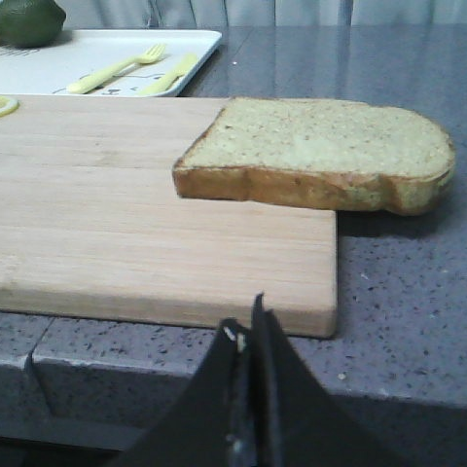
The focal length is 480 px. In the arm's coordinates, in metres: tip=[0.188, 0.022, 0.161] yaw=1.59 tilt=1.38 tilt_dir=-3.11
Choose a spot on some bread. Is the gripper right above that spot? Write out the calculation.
Bread: pixel (322, 155)
Where the gripper would land: below the image
Gap right in the image: about 0.039 m
Gap up in the image: about 0.153 m
Image right, in the arm's axes = (cos(yaw), sin(yaw)) = (cos(1.59), sin(1.59)) = (-0.019, 1.000)
Image up, in the arm's axes = (-sin(yaw), cos(yaw)) = (-1.000, -0.019)
Move = gap right * image right + gap up * image up = 0.039 * (-0.019, 1.000) + 0.153 * (-1.000, -0.019) = (-0.154, 0.036) m
Goal = tip + move = (0.188, 0.022) + (-0.154, 0.036) = (0.034, 0.058) m
Length of the move = sqrt((-0.154)^2 + 0.036^2) = 0.158 m
Lined up (within 0.02 m)? 0.158 >= 0.02, so no
